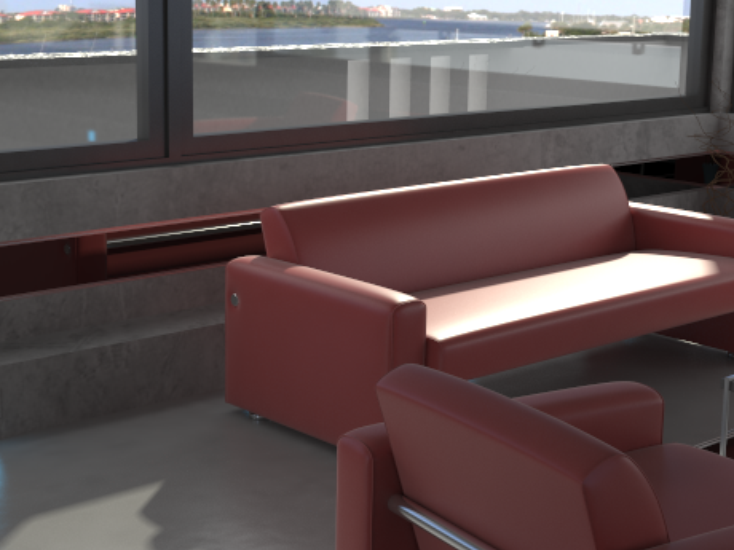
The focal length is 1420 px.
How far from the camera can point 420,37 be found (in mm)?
7460

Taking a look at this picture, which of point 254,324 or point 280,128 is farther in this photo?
point 280,128

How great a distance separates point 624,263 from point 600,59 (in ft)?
7.23

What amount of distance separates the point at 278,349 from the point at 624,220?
7.77 ft

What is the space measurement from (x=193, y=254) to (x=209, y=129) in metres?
0.60

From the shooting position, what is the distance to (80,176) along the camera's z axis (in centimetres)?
606

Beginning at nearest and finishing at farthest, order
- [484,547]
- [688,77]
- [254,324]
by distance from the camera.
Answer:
1. [484,547]
2. [254,324]
3. [688,77]

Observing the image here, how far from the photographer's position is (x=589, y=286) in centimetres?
615

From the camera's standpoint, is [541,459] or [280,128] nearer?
[541,459]

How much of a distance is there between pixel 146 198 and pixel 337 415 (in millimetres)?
1494

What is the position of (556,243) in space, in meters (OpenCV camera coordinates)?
(0.91, -0.16, 6.87)

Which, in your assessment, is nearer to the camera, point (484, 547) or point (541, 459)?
point (541, 459)

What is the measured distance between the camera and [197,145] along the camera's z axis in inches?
257

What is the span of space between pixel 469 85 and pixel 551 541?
194 inches

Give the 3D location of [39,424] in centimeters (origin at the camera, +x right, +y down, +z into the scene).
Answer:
(-133, 61, 573)

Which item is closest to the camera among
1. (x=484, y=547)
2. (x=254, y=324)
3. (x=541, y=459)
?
(x=541, y=459)

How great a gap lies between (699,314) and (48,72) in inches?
120

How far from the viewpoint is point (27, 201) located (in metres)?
5.88

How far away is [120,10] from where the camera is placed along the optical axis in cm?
619

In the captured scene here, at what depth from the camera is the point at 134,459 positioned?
5.42 m

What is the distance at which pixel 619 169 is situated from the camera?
857cm

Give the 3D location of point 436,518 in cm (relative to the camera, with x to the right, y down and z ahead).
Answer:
(17, 60, 353)

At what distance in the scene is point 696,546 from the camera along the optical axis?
3021mm
